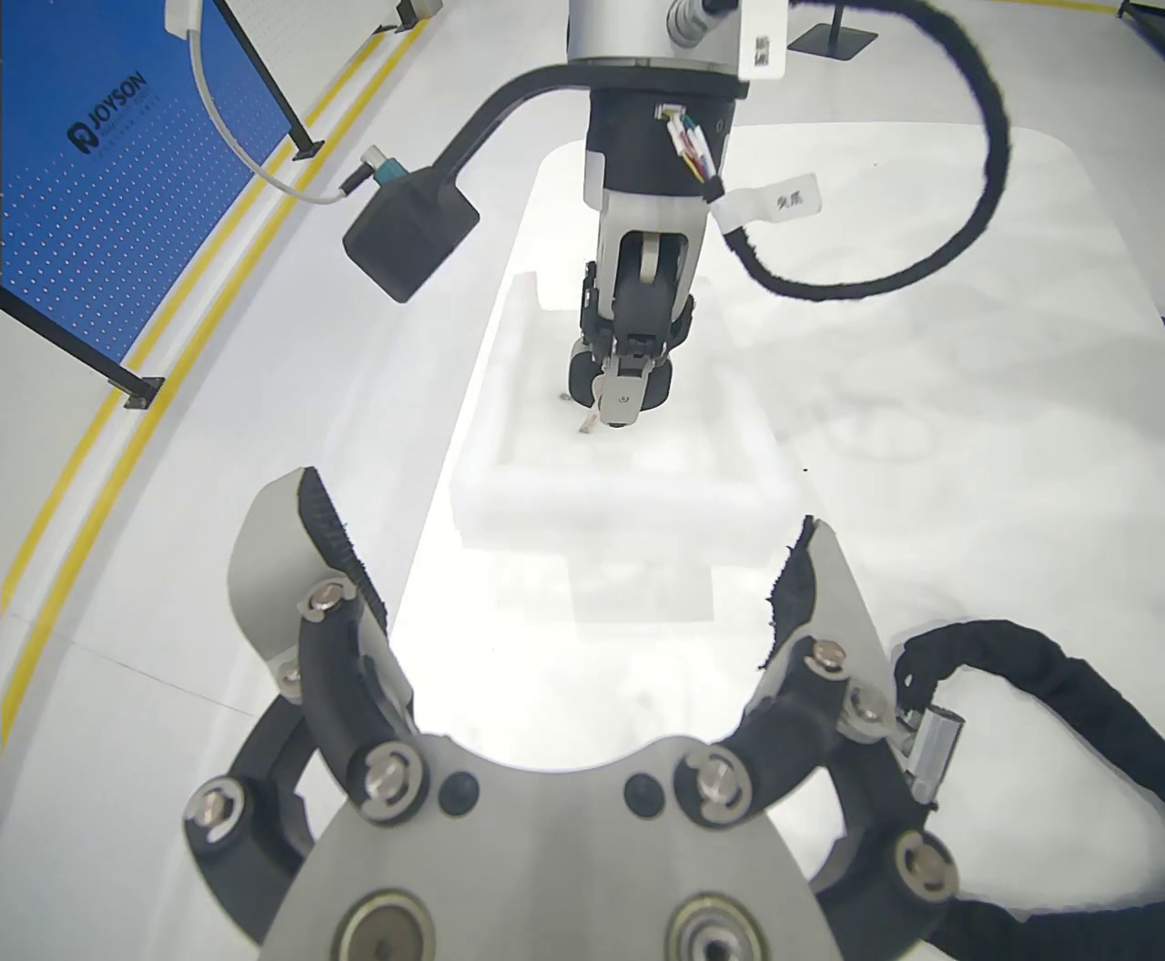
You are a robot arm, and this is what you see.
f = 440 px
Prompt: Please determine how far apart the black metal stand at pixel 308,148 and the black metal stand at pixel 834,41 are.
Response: 246.2 cm

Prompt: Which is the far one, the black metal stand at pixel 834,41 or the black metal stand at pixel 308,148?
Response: the black metal stand at pixel 308,148

